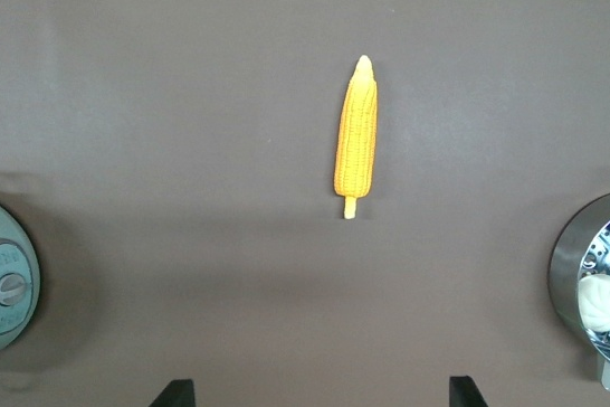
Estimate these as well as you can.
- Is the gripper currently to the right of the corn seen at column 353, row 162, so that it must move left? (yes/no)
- no
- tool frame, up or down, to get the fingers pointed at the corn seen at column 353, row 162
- up
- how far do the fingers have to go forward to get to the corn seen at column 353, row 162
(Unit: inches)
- approximately 15.7 inches
